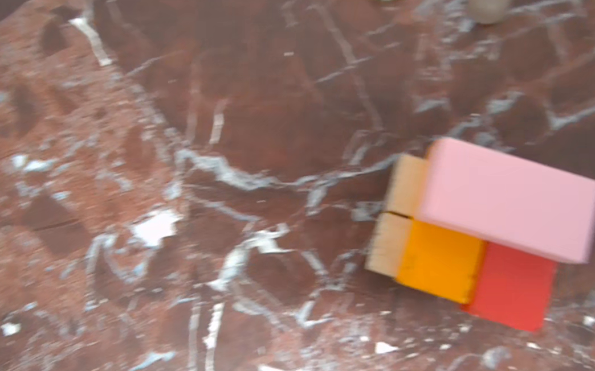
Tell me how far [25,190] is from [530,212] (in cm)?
21.9

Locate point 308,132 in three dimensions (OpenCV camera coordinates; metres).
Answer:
(0.006, -0.023, 0.188)

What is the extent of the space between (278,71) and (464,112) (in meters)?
0.09

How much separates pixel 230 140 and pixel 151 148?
0.04 metres

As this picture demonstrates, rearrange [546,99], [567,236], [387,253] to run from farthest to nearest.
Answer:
[546,99], [387,253], [567,236]

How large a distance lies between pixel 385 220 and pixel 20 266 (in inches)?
6.66

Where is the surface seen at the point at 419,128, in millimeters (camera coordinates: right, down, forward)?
(60, -25, 185)

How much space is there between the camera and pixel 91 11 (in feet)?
0.67

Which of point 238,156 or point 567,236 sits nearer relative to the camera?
point 567,236

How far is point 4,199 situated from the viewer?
0.632 ft

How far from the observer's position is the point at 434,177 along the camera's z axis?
0.14 meters

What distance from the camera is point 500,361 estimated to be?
0.551 feet

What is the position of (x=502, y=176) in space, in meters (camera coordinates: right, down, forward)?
(0.075, -0.003, 0.136)

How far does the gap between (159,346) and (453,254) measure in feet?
0.45

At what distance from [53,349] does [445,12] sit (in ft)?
0.78

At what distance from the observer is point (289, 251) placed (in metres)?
0.18

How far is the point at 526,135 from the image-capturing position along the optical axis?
18.2 cm

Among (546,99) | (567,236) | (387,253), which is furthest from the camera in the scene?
(546,99)

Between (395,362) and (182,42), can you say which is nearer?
(395,362)

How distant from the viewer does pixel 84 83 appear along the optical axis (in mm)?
198

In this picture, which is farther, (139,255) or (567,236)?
(139,255)

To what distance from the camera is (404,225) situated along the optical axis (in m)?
0.17

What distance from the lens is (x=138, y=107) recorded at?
0.640 feet
